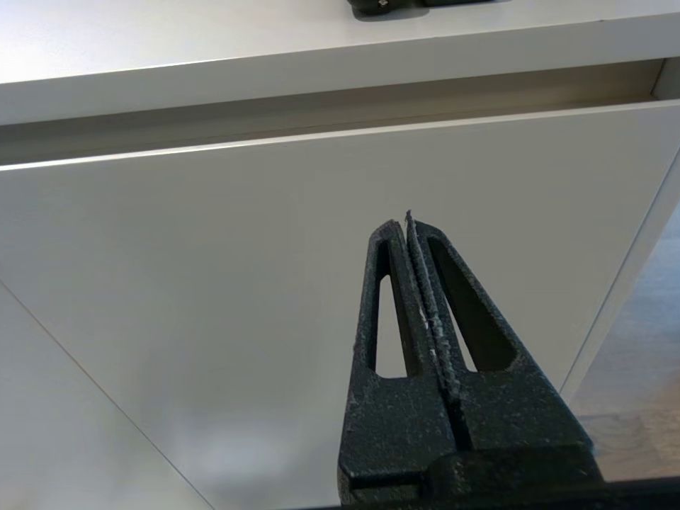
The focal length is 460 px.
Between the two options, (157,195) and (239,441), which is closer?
(157,195)

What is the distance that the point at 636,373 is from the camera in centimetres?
116.5

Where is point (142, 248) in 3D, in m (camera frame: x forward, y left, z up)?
(0.308, 0.133, 0.004)

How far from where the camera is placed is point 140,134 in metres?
0.266

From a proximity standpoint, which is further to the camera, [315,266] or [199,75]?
[315,266]

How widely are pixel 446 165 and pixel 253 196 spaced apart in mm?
118

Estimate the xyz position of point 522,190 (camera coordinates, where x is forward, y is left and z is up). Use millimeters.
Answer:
(287, -115, 41)

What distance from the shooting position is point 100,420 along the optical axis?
1.576 ft

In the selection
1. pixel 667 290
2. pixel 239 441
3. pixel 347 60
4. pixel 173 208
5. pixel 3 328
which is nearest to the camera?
pixel 347 60

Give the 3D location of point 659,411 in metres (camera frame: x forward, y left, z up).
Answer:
(1.100, -0.783, -0.384)

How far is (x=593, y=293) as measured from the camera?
365 mm

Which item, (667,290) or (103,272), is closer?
(103,272)

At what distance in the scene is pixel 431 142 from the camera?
0.260m

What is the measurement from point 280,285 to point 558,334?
10.00 inches

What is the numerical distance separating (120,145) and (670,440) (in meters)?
1.297

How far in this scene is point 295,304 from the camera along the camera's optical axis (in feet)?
1.175

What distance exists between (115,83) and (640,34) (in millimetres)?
264

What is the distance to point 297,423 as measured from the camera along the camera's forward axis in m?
0.512

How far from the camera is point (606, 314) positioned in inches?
15.18

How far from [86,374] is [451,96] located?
0.389m

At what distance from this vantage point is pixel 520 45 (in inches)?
8.88

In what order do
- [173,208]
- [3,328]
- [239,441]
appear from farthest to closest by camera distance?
[239,441] > [3,328] > [173,208]
